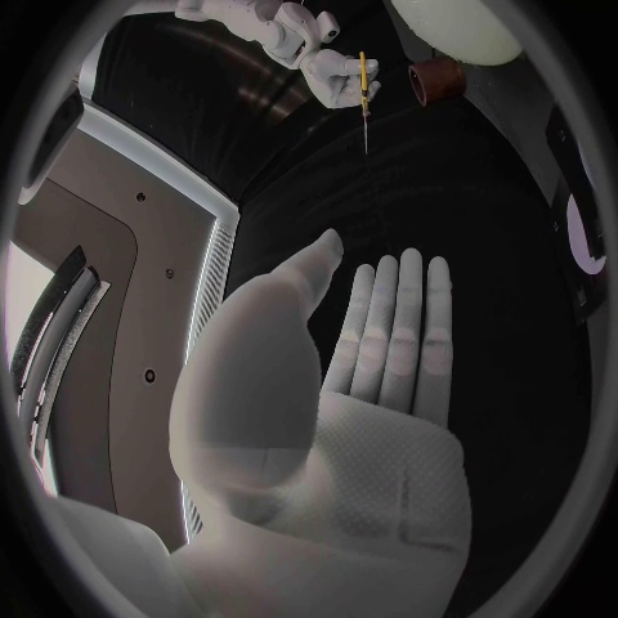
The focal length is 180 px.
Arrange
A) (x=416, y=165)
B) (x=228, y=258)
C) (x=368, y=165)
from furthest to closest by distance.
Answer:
1. (x=228, y=258)
2. (x=368, y=165)
3. (x=416, y=165)

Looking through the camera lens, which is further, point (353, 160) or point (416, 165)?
point (353, 160)

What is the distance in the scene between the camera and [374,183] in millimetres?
615

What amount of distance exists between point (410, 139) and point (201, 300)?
153.9 centimetres

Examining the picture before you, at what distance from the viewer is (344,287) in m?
0.614

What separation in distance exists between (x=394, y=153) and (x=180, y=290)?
147.8 cm

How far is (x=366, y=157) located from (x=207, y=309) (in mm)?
1350

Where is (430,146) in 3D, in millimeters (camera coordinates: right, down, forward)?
(465, -503, 469)

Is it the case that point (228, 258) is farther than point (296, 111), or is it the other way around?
point (228, 258)

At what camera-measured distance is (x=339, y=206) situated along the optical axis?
0.716m

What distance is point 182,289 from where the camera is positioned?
3.648ft

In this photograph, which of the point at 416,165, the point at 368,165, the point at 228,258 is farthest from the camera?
the point at 228,258

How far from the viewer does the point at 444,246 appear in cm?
40.6

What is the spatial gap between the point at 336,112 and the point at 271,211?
0.696 metres

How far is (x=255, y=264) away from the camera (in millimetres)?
1097

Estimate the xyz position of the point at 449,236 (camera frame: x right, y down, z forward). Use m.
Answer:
(0.409, -0.171, 0.399)

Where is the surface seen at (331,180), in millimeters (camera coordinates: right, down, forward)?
(107, -515, 787)

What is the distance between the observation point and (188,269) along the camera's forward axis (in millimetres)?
1161

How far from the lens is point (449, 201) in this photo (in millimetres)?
408

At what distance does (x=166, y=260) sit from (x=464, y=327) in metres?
1.626

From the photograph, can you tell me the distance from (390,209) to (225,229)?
142.3 centimetres

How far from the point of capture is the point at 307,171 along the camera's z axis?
37.37 inches

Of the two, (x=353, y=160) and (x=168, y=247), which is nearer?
(x=353, y=160)
